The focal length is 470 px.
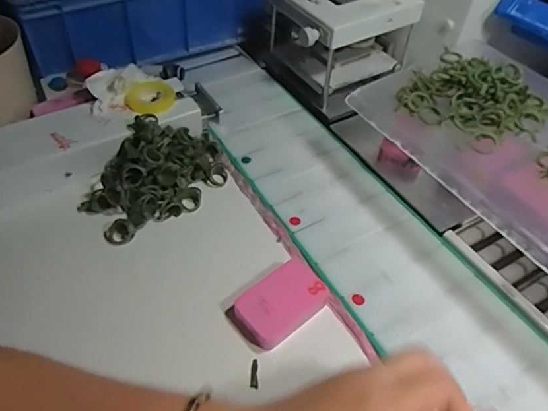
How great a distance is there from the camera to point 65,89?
20.93 inches

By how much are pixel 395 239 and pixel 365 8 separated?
263 millimetres

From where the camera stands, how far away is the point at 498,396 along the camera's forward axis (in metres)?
0.361

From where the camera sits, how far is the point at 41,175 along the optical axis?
0.452 m

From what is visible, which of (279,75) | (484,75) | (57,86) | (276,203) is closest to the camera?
(484,75)

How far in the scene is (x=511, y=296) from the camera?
424 mm

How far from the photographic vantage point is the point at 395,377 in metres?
0.264

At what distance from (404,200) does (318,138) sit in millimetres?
116

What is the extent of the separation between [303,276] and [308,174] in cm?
12.9

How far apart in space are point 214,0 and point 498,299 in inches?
18.70

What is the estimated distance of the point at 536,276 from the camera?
1.453 feet

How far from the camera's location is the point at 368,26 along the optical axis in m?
0.516

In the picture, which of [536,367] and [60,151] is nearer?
[536,367]

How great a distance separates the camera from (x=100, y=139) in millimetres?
466

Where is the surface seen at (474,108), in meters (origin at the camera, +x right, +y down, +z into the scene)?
(0.169, -0.083, 0.412)

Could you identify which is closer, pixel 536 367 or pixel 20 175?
pixel 536 367

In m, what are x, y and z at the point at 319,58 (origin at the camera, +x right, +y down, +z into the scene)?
(0.057, -0.184, 0.588)

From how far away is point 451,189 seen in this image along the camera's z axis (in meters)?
0.383

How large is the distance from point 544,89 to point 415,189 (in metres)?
0.146

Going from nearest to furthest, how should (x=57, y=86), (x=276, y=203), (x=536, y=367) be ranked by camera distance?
1. (x=536, y=367)
2. (x=276, y=203)
3. (x=57, y=86)

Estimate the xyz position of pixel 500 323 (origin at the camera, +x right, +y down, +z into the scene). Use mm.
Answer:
(177, 93, 397)

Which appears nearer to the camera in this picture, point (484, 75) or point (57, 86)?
point (484, 75)
